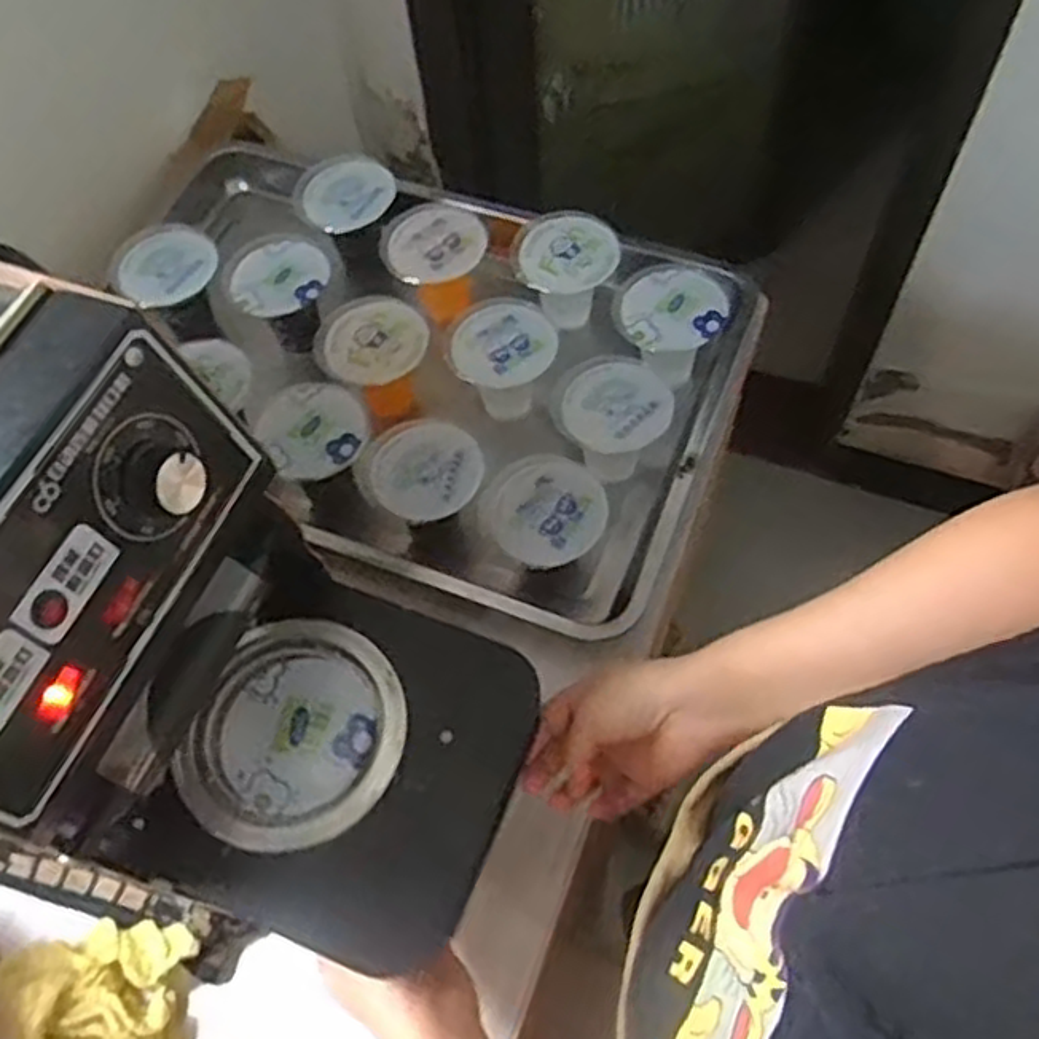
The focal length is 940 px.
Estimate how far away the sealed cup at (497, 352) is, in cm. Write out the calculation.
Endpoints: (503, 298), (503, 421)
Real size ≈ 10.7 cm
Size in the image = 421 - 298 = 123 px
Depth = focal length · real size / size in the image = 940 · 10.7 / 123 = 81.8 cm
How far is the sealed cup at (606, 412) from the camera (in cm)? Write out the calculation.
Endpoints: (572, 370), (648, 447)
Real size ≈ 8.8 cm
Size in the image = √((648 - 572)² + (447 - 370)²) = 108 px
Depth = focal length · real size / size in the image = 940 · 8.8 / 108 = 76.6 cm
